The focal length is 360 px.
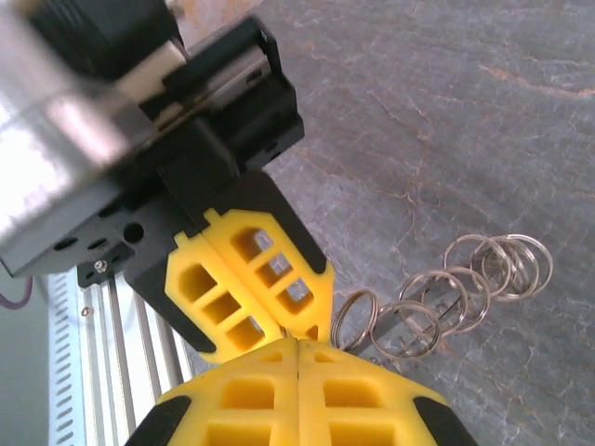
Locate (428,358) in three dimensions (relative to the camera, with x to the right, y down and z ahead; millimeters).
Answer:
(91, 99, 259)

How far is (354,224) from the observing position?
331 millimetres

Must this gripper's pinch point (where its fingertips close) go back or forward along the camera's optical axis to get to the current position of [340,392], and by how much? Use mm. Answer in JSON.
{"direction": "back", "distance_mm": 22}

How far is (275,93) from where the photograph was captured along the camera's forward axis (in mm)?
125

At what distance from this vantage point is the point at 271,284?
0.117 meters

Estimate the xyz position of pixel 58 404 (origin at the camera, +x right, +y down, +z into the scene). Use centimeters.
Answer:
(-23.3, 17.7, 34.5)

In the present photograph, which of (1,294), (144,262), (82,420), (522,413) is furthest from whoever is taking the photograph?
(1,294)

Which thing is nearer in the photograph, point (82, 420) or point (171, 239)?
point (171, 239)

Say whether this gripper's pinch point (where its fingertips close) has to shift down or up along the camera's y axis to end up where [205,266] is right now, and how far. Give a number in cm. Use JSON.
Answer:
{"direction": "up", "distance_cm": 2.1}

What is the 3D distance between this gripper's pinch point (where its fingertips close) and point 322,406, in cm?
3.2

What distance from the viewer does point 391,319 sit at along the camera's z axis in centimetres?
27.9

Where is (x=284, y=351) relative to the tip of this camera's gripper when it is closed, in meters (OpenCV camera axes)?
(-0.004, -0.005, -0.011)

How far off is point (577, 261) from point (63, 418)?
0.454 metres

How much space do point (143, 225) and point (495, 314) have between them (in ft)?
0.815

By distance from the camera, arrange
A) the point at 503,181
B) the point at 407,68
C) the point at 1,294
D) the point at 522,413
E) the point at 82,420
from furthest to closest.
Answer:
the point at 1,294 → the point at 407,68 → the point at 82,420 → the point at 503,181 → the point at 522,413

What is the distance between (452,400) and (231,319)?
19.9cm

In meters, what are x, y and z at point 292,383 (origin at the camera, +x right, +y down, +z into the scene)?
(-0.002, 0.031, 0.068)

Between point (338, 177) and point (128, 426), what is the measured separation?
0.964 ft

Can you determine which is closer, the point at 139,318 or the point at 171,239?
the point at 171,239

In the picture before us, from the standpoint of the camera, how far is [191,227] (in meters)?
0.109

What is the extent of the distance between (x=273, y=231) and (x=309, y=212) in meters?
0.242

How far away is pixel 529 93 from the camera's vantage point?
1.099 ft

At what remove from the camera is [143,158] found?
0.339 feet

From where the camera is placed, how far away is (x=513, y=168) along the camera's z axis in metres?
0.306

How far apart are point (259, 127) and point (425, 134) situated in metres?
0.264

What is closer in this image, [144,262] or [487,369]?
[144,262]

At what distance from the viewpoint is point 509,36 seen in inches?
14.75
